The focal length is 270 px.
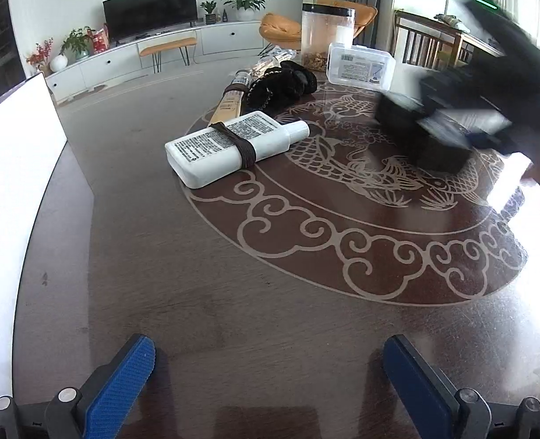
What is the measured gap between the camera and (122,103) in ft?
1.05

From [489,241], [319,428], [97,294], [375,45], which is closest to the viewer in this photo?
[319,428]

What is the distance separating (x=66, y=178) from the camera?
0.20 m

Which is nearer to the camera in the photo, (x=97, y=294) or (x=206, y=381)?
(x=206, y=381)

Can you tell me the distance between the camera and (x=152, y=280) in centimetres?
12.8

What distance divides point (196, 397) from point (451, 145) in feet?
0.79

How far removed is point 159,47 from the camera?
1.93 metres

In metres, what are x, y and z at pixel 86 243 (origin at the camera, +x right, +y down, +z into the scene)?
(-0.118, 0.011, 0.146)

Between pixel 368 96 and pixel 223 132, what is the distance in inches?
8.84

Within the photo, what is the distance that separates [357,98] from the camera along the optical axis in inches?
12.02

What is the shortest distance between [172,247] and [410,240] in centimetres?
13.8

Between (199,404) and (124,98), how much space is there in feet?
1.32

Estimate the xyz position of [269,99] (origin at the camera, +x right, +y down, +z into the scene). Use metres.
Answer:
(-0.001, -0.115, 0.243)

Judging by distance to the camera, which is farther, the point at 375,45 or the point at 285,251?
the point at 375,45

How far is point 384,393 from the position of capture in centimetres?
9.0

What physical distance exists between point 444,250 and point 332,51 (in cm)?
28.8

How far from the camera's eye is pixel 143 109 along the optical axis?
0.953 ft

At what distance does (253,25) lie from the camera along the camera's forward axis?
7.118 ft

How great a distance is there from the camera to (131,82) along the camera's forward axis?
39.5cm

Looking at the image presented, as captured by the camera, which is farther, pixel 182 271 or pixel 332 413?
pixel 182 271

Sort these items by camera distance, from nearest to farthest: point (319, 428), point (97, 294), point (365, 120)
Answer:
point (319, 428), point (97, 294), point (365, 120)

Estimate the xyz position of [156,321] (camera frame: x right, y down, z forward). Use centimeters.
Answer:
(-5.4, 4.6, 11.3)

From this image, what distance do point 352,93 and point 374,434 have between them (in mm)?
353
